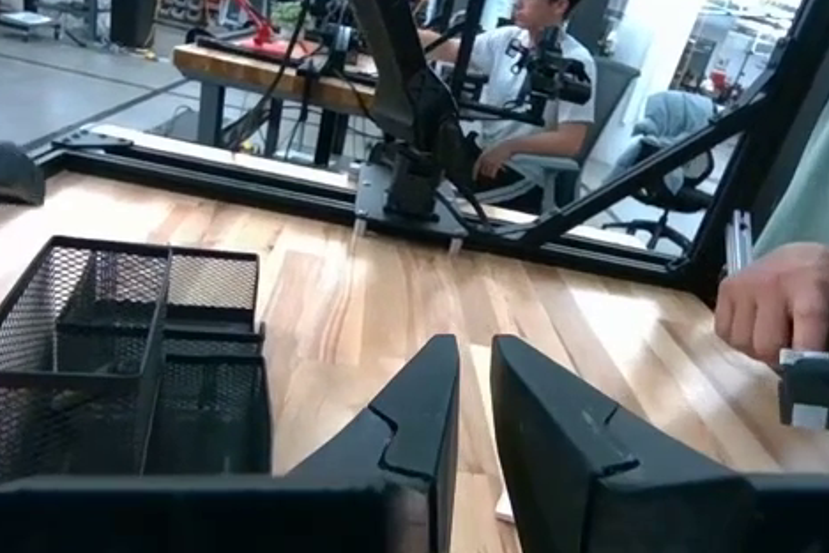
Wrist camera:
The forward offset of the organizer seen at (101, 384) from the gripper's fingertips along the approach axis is 8.1 cm.
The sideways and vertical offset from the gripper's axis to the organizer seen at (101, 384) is 12.9 cm to the left and 5.5 cm down.
